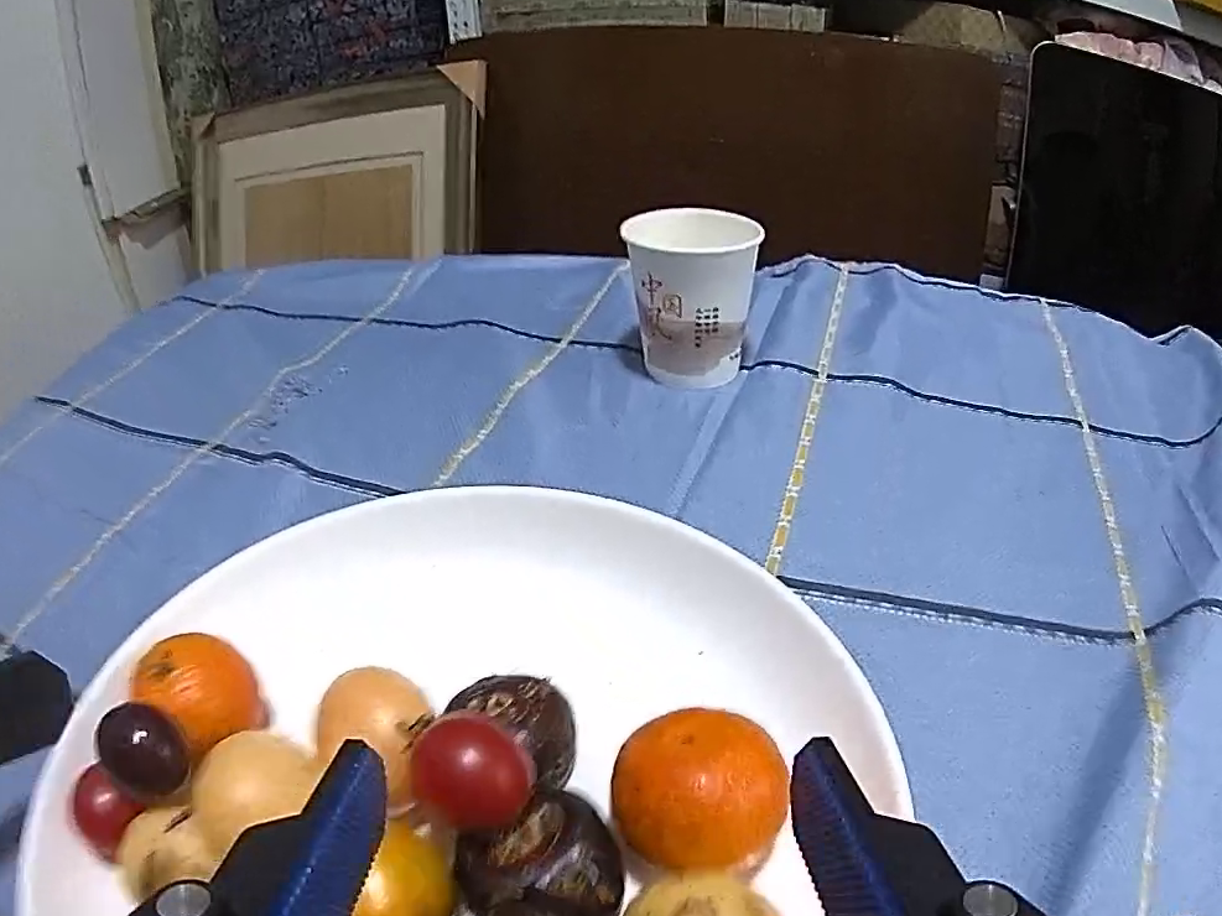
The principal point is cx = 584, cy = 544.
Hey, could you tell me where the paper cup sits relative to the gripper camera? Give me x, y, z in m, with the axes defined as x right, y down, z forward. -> 0.049, -0.131, 0.363
